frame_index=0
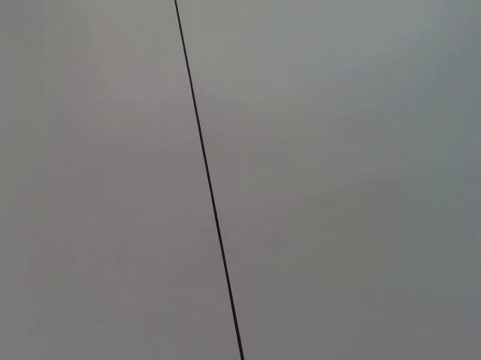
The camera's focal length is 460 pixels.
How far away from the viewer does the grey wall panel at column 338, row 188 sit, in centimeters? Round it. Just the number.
45
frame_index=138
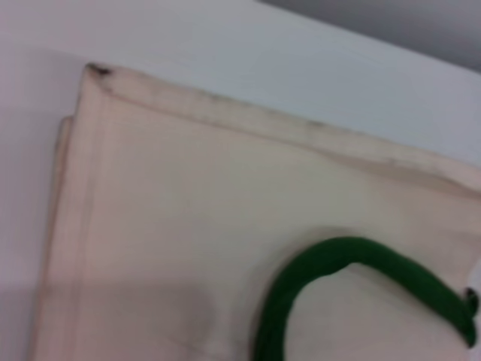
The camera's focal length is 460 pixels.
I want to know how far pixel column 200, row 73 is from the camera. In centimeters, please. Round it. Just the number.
31
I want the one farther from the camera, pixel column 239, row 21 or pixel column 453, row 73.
pixel column 453, row 73
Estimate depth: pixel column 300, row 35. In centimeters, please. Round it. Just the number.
34
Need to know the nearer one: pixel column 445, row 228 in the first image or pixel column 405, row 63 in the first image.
pixel column 445, row 228 in the first image
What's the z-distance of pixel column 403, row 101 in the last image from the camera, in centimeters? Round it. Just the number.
38
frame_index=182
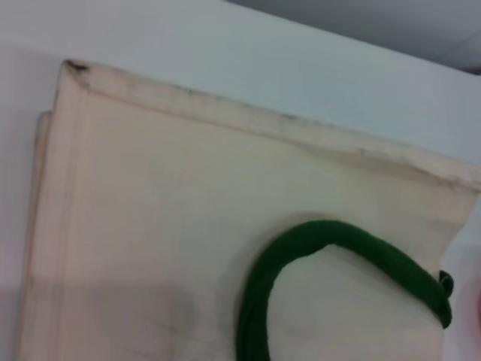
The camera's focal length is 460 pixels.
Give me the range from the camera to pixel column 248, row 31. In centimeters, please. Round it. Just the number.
34
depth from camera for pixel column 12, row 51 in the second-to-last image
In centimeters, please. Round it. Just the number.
25
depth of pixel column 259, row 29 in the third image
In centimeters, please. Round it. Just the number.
34
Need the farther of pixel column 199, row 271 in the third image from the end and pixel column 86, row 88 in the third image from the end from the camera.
pixel column 86, row 88 in the third image from the end
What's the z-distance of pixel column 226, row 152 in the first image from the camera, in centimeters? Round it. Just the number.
47
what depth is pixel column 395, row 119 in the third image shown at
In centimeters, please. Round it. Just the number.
40
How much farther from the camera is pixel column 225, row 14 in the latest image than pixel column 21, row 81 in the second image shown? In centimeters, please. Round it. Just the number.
8
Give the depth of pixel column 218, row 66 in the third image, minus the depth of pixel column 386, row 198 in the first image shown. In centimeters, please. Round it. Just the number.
-12
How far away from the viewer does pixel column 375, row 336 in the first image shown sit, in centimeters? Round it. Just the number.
40
